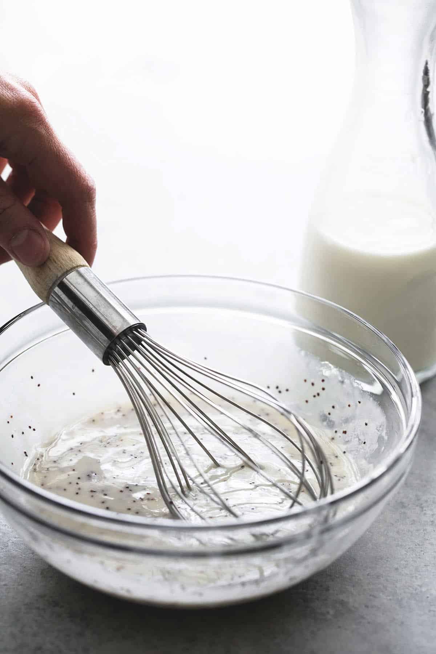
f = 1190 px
- depth of the creamy white dressing at x=132, y=483
(in cm) A rough figure will do.
- 51 cm
- Need depth of the wooden whisk handle at x=52, y=267 from the camera. (in cm) A rough figure will do.
- 49 cm
- Now determine: the metal ferrule at x=91, y=311 or point x=309, y=323, which is farther from the camera?
- point x=309, y=323
- In this image, is point x=433, y=317 over 100 cm away from the camera? True or false?
- false
- Estimate how far from the lens point x=172, y=434 is. (in cm) A rough figure will do.
- 55 cm
- Let me know the depth of point x=3, y=351. (in cm) A rough figure will do.
- 53 cm
- How far are the metal ferrule at x=91, y=311 and the creamy white dressing at x=132, y=483 from each other? (in cm) A rough figure will do.
- 8 cm
